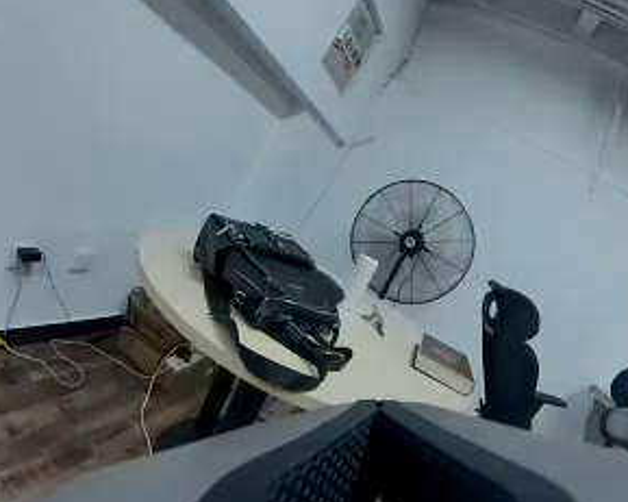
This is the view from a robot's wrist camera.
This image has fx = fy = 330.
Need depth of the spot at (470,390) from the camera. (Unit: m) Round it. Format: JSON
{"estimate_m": 0.7}
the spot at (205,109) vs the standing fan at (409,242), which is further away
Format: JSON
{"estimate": "standing fan at (409,242)"}
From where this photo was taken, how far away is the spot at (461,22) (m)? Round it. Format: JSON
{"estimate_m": 2.1}
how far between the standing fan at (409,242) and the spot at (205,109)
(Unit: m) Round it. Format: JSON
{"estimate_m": 1.3}
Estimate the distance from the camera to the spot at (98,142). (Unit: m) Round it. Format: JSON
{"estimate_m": 1.0}
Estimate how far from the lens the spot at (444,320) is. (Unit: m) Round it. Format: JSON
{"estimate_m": 2.0}
